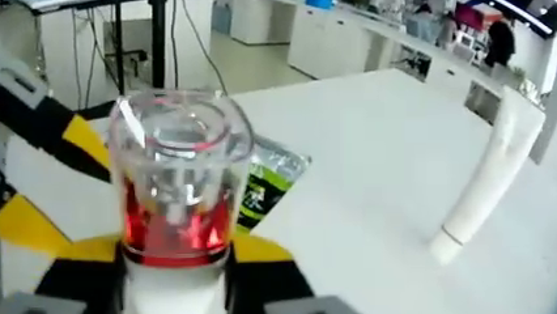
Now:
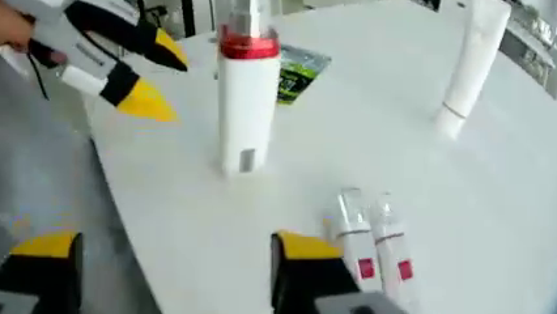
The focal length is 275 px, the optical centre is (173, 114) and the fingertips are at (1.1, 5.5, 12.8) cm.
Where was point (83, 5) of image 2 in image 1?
out of view
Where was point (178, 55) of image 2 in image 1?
[98, 158]
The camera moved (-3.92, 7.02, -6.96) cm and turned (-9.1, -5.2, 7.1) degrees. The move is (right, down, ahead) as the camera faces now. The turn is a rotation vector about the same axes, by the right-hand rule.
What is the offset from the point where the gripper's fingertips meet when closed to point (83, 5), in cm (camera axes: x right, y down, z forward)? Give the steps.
Match in image 1: out of view, so can't triangulate
Depth ≈ 20.9 cm
Right of the camera ≈ -7.6 cm
Down from the camera ≈ -9.1 cm
From the fingertips = (right, down, depth) - fingertips = (-7.6, -9.1, 20.9) - (1.1, 5.5, 12.8) = (-8.7, -14.6, 8.1) cm
Between the fingers? no
